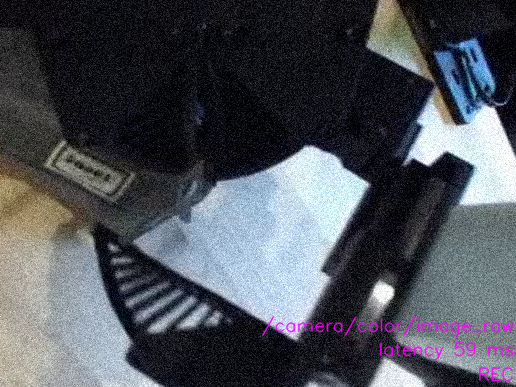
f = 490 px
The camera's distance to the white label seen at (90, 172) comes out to 0.212 m.
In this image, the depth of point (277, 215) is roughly 0.342 m.
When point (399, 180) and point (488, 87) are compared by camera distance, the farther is point (488, 87).
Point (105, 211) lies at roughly 0.224 m from the camera.
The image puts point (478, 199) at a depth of 0.507 m.
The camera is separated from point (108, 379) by 0.261 m.
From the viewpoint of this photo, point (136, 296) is 0.194 m away.
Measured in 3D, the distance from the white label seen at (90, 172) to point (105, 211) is 0.021 m.
